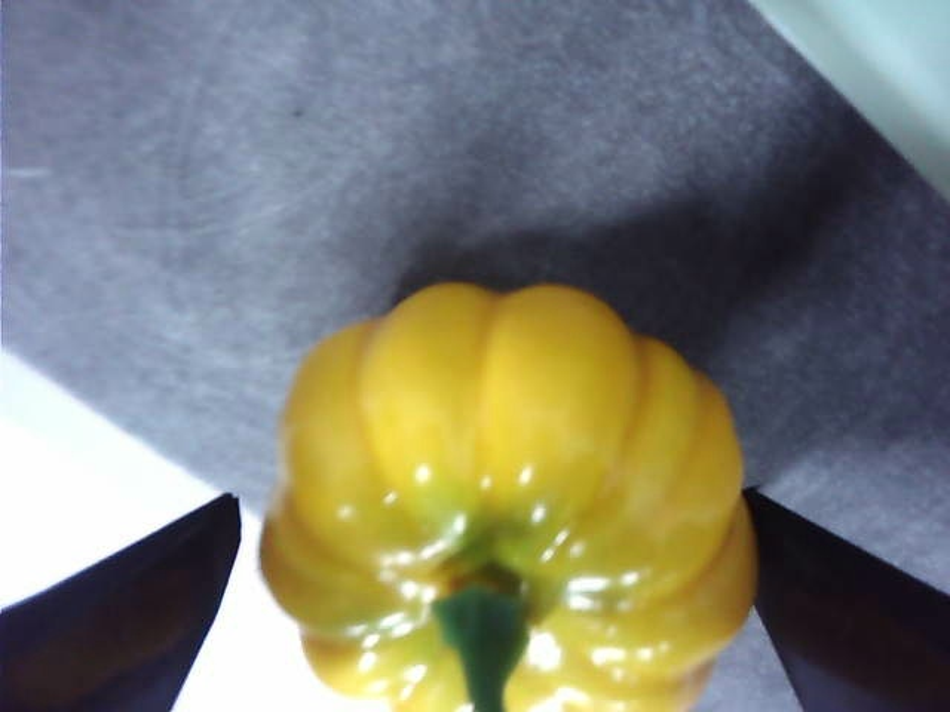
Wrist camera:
Say how the jaws should travel, in their own frame, to arrive at the yellow-orange pumpkin at (505, 447).
A) right: 1 mm, up: 29 mm, back: 27 mm B) right: 1 mm, down: 29 mm, back: 27 mm
A)
